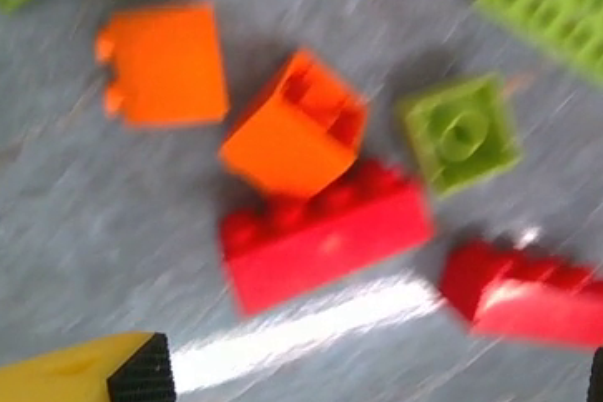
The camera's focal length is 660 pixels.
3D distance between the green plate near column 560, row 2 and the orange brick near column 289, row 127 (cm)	11
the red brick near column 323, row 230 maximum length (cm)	6
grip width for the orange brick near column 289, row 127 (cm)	3
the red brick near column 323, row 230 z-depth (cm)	19
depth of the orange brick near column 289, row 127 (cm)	19
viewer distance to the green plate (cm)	23
